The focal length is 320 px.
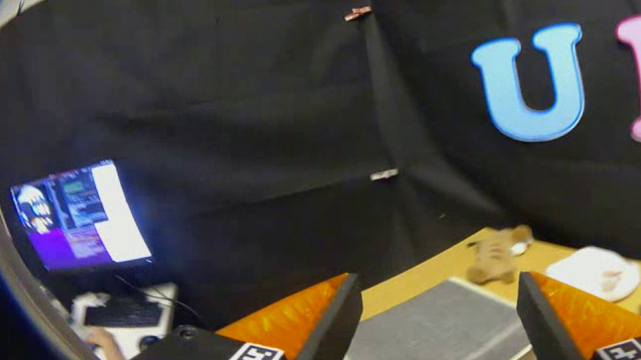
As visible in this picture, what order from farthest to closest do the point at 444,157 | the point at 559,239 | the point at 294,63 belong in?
the point at 294,63 → the point at 444,157 → the point at 559,239

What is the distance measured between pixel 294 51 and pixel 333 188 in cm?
63.1

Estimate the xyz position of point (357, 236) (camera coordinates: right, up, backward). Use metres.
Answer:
(0.132, -0.246, -1.229)

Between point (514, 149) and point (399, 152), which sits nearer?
point (514, 149)

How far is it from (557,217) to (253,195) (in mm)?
981

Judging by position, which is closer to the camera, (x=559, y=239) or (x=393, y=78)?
(x=559, y=239)

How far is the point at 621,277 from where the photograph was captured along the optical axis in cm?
35.7

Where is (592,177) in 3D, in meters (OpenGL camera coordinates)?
(0.622, -0.009, -0.565)

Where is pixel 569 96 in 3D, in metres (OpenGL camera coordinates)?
(0.556, 0.217, -0.560)

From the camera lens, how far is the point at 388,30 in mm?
1145

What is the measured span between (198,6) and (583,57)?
1.38m

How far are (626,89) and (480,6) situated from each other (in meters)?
0.50

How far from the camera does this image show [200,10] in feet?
3.68

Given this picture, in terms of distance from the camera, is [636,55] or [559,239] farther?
[559,239]

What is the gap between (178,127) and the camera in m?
1.11

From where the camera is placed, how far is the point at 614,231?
21.18 inches

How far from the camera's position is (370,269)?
4.050 feet

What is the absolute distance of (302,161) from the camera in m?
1.20

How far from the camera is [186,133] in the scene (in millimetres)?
1117

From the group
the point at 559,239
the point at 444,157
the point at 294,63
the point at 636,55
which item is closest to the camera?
the point at 636,55

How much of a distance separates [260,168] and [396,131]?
1.755 feet

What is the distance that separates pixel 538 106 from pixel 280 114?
87.4 centimetres

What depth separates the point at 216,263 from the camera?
44.96 inches
